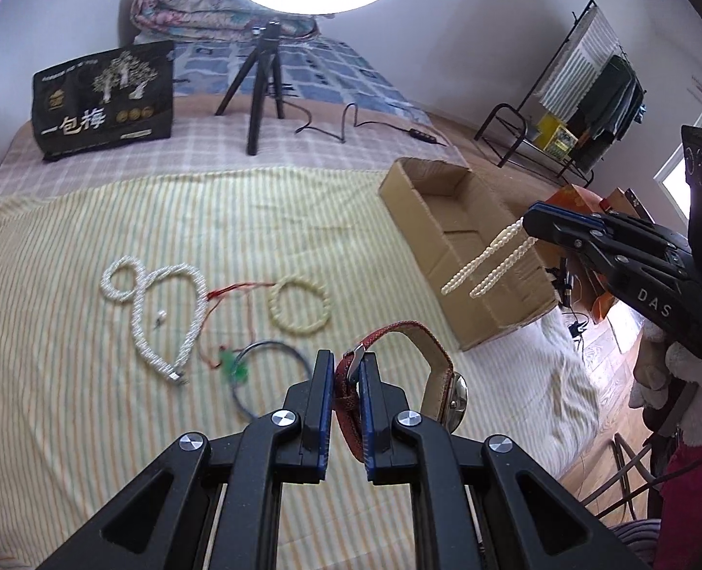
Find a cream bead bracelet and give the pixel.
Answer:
[299, 306]

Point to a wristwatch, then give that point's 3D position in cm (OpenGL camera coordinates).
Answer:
(433, 361), at (3.9, -3.6, -13.5)

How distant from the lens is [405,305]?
32.0 cm

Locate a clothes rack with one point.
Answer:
(580, 105)

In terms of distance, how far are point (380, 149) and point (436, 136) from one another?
0.850 feet

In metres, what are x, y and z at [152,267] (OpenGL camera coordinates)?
(-0.189, 0.016, -0.239)

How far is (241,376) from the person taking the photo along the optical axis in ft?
0.723

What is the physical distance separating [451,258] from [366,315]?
0.108 m

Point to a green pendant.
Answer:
[231, 366]

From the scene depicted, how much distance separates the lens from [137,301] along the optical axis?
21.3 cm

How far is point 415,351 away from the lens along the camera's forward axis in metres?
0.293

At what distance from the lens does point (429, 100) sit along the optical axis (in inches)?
67.66

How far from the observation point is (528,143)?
1.627 m

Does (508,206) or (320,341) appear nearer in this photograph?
(320,341)

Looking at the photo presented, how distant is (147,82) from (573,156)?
2.764 meters

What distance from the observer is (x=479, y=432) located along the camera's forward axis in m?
0.265

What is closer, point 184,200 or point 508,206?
point 184,200

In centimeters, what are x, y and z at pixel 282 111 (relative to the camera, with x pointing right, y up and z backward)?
(-11.8, 30.4, -44.9)

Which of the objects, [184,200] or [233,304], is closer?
[233,304]

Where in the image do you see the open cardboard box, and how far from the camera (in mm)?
(445, 211), 441 mm

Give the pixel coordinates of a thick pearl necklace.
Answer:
(162, 308)

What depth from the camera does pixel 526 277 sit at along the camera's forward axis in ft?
1.270

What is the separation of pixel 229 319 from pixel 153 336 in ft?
0.233
